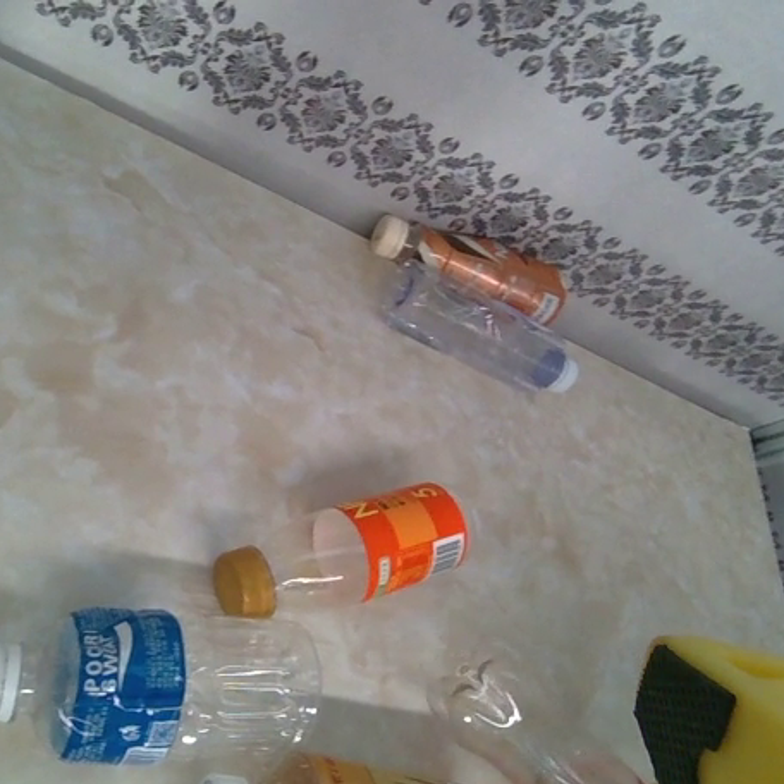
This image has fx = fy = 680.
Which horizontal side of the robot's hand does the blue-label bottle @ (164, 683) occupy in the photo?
left

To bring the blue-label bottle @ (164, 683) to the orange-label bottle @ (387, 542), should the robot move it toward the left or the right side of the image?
right

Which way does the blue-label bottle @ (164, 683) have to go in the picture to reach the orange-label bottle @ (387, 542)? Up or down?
up

